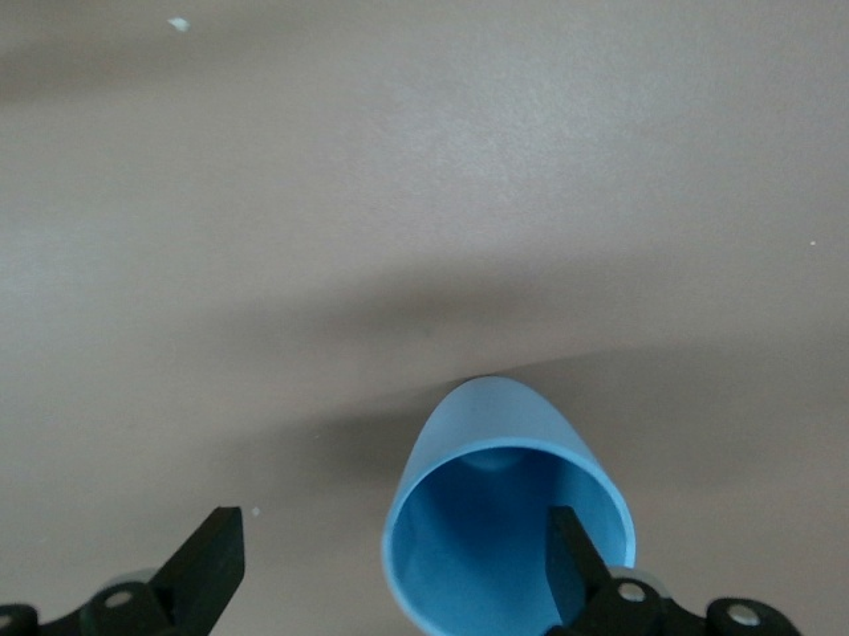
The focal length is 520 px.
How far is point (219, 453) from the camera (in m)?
0.268
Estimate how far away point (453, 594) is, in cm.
18.3
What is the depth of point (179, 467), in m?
0.271
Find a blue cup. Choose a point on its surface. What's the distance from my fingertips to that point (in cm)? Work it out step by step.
Where the fingertips would meet: at (396, 517), depth ≈ 16.4 cm
Blue cup: at (496, 457), depth ≈ 26.5 cm
Ahead = object depth - fingertip depth = 26.5 - 16.4 = 10.1 cm
Right of the fingertips ≈ 4.5 cm
Down from the fingertips ≈ 0.7 cm
Straight-line distance = √(ahead² + right² + down²) = √(10.1² + 4.5² + 0.7²) = 11.1 cm
